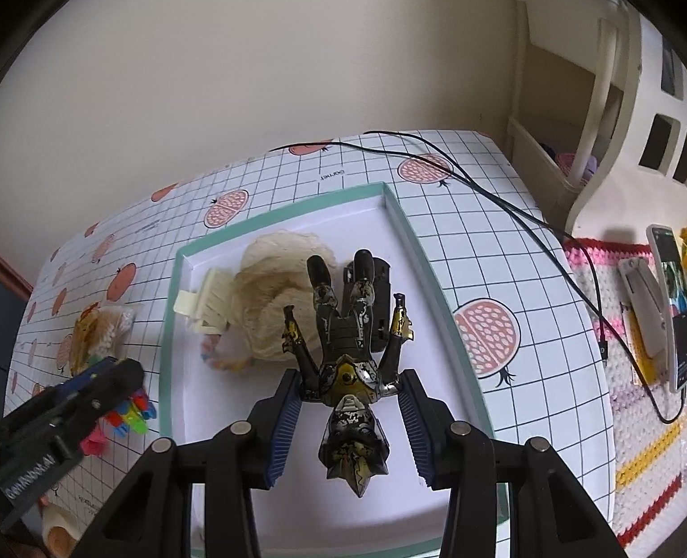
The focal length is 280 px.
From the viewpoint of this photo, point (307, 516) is 5.3 in away.
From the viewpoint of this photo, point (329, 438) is 3.5 in away.
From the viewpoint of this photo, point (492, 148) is 12.6 in away.
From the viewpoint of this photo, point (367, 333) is 4.5 in away.
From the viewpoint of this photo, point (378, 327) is 6.9 in away.
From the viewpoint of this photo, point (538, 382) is 6.2 in away.
